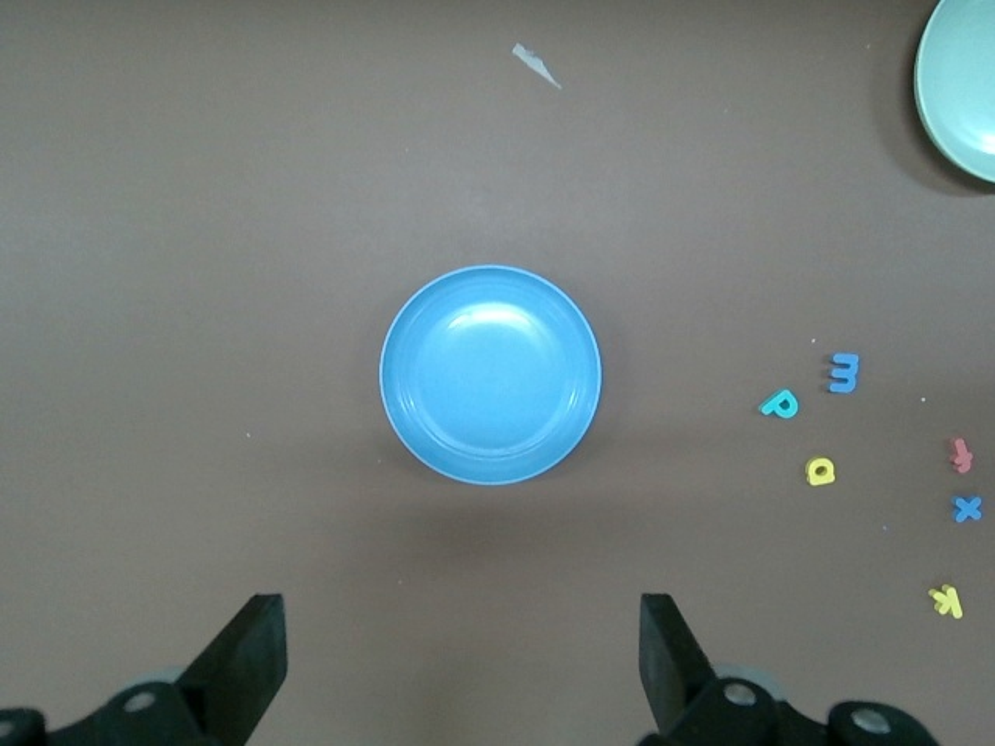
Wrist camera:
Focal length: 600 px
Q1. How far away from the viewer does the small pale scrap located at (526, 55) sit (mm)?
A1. 530 millimetres

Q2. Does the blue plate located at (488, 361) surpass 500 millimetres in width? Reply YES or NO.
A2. NO

